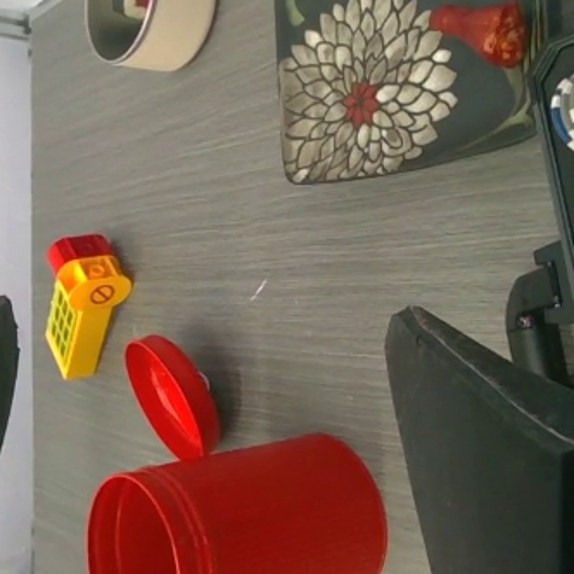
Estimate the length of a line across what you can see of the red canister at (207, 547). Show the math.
Real size ~ 18.3 cm
Edge pixels: (90, 572), (383, 512)
Size in pixels = sqrt((383 - 90)**2 + (572 - 512)**2) = 299 px
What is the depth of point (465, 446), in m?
0.104
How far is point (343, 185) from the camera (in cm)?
49.9
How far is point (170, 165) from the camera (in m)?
0.669
